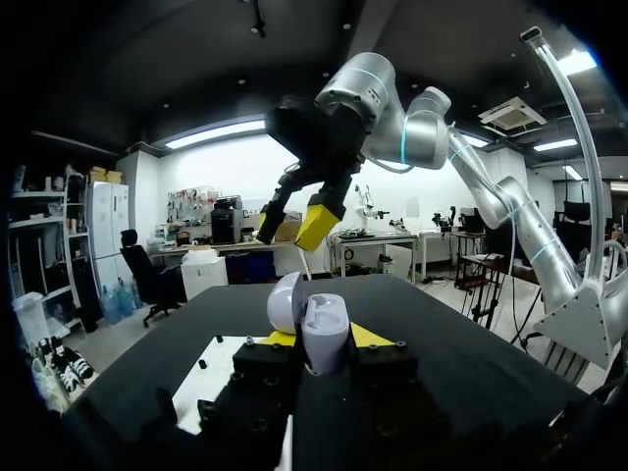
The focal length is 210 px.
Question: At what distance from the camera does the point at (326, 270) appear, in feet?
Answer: about 11 feet

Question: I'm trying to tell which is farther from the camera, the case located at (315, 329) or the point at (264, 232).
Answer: the point at (264, 232)

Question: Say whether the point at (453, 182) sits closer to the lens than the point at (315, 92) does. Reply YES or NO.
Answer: NO

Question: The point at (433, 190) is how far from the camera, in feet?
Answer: about 10 feet

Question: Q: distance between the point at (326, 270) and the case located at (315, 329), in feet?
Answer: about 10 feet

